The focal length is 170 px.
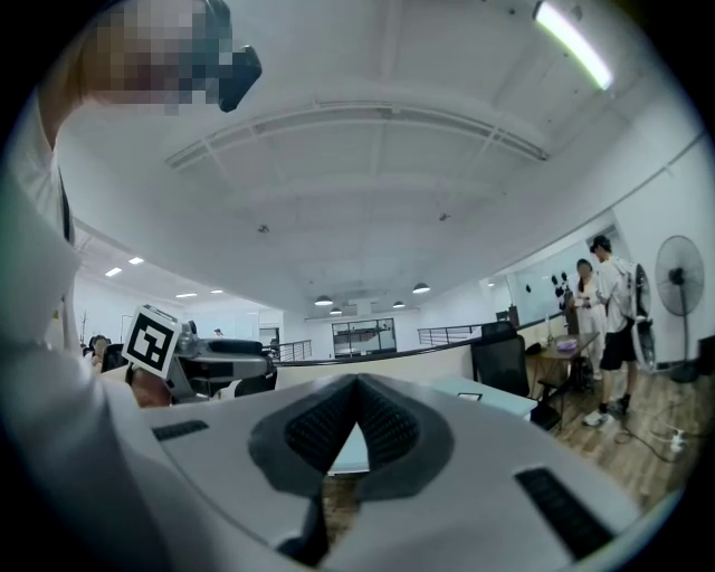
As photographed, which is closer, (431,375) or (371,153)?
(431,375)

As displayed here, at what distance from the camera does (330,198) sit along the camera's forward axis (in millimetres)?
2928

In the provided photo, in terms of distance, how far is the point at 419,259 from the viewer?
18.531 ft

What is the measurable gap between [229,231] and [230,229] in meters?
0.05

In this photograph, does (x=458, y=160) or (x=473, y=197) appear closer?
(x=458, y=160)

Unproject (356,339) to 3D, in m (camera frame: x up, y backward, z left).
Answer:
(-2.292, -7.374, 0.117)

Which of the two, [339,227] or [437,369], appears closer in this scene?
[437,369]

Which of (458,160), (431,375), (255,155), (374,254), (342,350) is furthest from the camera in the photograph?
(342,350)

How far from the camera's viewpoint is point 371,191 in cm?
285.5

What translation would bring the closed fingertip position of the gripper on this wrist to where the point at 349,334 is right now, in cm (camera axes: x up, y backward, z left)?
(-203.2, -725.9, 45.8)

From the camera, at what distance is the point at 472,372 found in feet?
4.38

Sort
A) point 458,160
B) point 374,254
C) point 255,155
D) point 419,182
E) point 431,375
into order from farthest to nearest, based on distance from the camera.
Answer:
point 374,254, point 419,182, point 458,160, point 255,155, point 431,375

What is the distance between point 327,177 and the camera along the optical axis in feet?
8.08

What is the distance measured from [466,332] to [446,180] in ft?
14.95

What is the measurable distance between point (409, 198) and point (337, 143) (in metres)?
1.76

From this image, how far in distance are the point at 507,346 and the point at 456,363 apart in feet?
1.62

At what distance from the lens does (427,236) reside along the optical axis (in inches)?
173.00

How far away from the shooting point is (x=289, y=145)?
71.64 inches

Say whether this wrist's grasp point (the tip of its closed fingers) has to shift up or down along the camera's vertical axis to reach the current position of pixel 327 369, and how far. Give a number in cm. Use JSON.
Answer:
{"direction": "down", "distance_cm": 62.2}

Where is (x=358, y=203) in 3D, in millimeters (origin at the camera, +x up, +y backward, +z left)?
(1663, -3144, 30)

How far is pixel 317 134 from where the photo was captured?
173.1 centimetres

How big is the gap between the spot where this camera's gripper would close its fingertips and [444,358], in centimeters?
158.4

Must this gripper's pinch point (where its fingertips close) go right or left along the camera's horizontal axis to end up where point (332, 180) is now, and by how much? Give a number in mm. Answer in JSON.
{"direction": "left", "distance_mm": 449}

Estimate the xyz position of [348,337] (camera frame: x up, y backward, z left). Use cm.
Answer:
(-222.8, -732.7, 51.3)

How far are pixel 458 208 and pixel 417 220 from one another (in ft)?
3.32

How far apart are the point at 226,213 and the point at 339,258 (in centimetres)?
322.1

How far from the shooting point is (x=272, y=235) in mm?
3667
